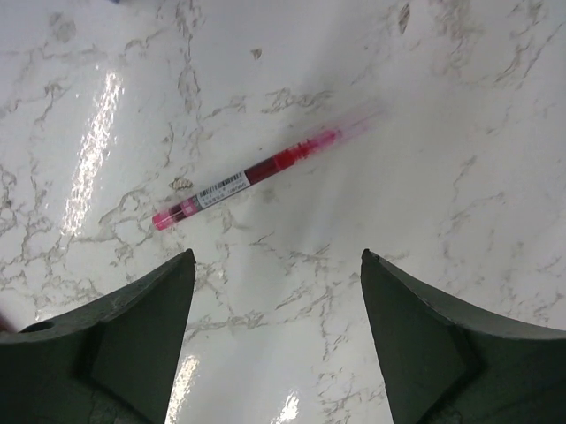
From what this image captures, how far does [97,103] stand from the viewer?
0.594 feet

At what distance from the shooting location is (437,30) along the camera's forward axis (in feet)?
0.611

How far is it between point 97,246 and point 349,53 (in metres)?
0.180

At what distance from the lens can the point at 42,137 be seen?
0.601ft

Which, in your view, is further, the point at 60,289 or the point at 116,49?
the point at 60,289

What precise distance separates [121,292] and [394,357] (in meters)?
0.084

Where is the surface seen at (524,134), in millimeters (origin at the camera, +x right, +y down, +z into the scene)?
(147, -47, 206)

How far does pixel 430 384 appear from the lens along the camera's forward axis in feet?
0.269

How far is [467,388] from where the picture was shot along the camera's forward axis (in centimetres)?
6.6

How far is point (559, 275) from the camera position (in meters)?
0.236

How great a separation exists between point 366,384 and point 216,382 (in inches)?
4.21

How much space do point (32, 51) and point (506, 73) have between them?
10.03 inches

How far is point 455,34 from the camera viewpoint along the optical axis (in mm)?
187

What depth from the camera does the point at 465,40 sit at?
189mm

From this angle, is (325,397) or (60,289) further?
(325,397)

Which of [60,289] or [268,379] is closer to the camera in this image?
[60,289]

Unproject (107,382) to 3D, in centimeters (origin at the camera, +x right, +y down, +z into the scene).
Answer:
(-3.8, 3.7, 7.4)

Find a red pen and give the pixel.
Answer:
(243,181)
